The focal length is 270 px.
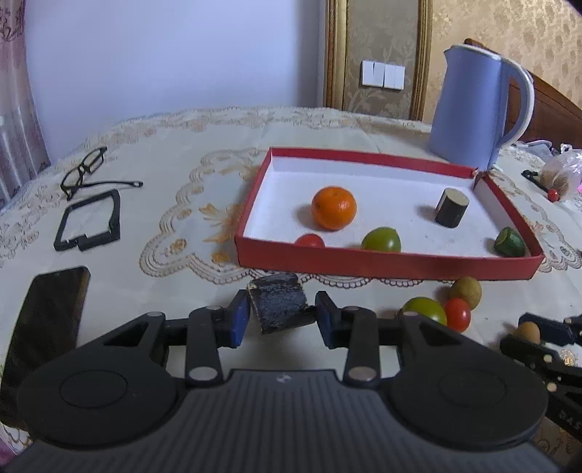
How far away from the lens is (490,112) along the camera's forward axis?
0.343m

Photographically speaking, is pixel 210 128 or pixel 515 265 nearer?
pixel 515 265

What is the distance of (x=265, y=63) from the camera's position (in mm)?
831

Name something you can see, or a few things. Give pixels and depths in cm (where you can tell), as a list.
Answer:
- green tomato [381, 240]: 20.9 cm
- dark cylinder [451, 208]: 25.7 cm
- blue kettle [474, 109]: 35.4 cm
- bag [559, 175]
- phone [46, 321]
- red tray [385, 263]: 20.1 cm

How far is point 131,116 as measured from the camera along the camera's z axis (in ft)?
2.806

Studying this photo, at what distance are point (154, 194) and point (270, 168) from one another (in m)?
0.157

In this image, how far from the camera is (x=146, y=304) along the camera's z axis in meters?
0.191

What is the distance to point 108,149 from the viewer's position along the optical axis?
47.9 centimetres

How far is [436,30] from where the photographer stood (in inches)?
28.46

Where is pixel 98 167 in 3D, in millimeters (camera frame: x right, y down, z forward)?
(-340, -116, 405)

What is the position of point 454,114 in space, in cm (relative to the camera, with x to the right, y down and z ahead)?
(30.9, -21.0, 38.8)

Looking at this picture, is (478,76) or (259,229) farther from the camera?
(478,76)

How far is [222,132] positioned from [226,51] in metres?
0.518

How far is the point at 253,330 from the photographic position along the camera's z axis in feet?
0.590

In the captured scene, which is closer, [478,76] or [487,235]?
[487,235]

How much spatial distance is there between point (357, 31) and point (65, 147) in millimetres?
1246

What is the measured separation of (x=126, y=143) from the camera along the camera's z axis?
498 mm

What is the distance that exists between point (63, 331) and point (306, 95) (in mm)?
1003
